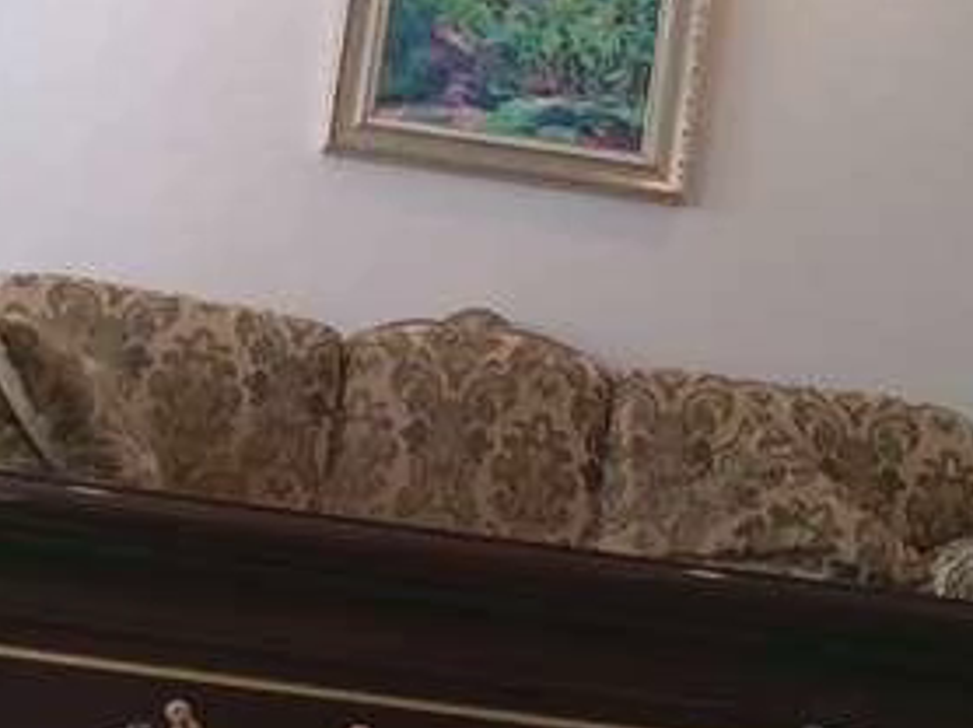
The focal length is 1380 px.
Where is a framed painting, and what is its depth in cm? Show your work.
Location: (526, 29)
Opposite edges: (347, 10), (701, 61)
Apparent size = sqrt((701 - 347)^2 + (61 - 10)^2) = 358 px
True size: about 79.3 cm
Distance = focal length * true size / apparent size = 1380 * 79.3 / 358 = 305.7 cm
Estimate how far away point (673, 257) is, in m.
3.02
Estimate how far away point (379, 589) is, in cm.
83.0
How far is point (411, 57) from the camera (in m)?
3.03
